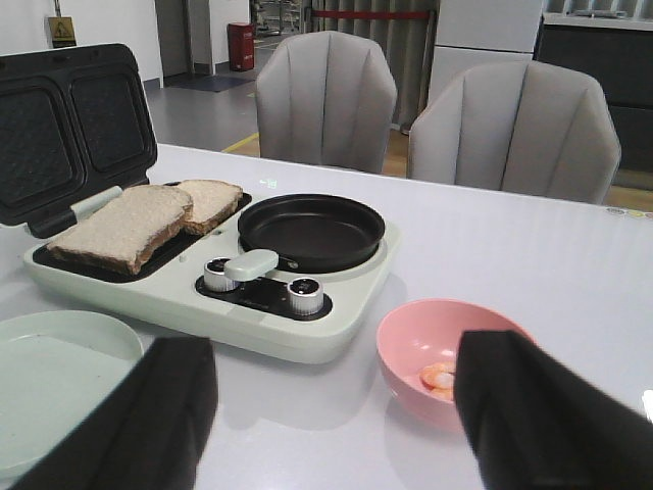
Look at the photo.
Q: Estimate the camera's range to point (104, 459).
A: Approximately 7.3 centimeters
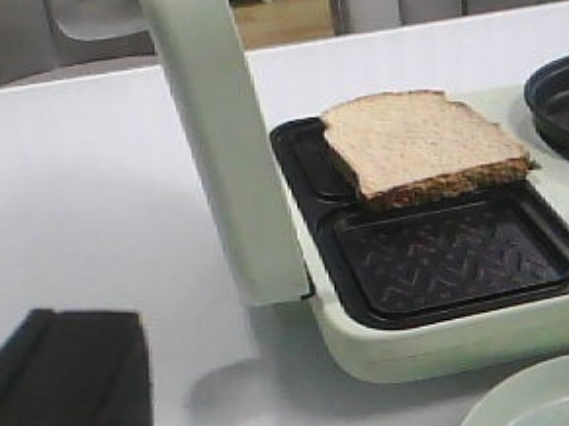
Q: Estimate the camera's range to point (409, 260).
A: Approximately 50.9 centimeters
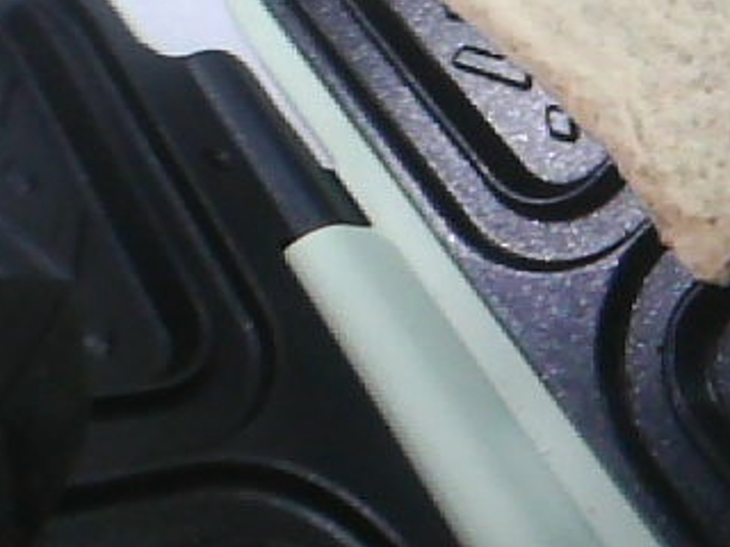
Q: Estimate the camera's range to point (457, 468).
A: Approximately 17.3 centimeters
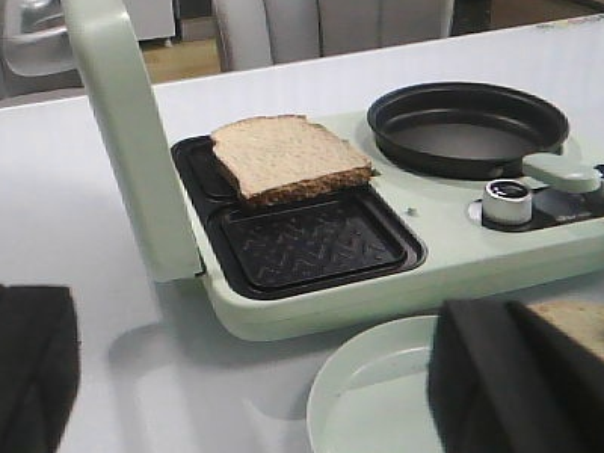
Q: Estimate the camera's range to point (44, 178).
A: Approximately 71.9 centimeters
